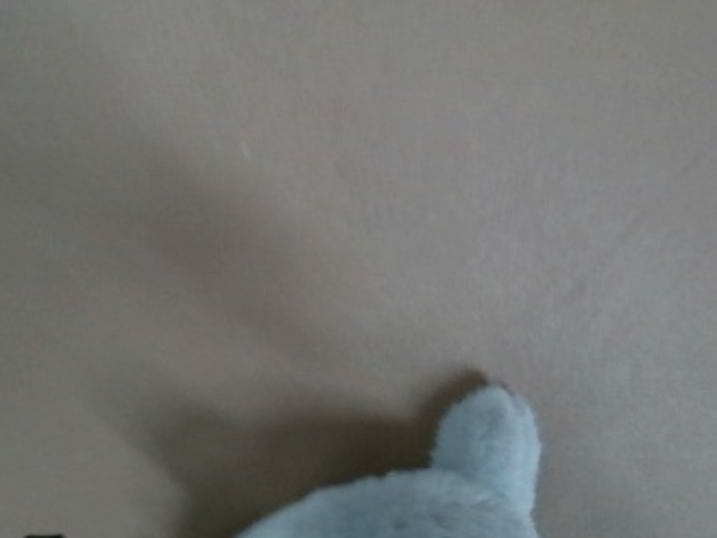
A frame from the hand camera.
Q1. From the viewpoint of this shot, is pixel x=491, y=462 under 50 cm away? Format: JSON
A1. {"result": true}

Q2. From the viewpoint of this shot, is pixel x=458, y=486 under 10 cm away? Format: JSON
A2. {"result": false}

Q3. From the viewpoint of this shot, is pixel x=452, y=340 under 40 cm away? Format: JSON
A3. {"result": true}

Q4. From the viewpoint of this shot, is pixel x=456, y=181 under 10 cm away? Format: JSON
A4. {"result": false}

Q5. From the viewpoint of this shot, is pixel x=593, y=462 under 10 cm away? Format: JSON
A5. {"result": false}

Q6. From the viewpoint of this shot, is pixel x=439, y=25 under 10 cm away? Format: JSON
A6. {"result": false}

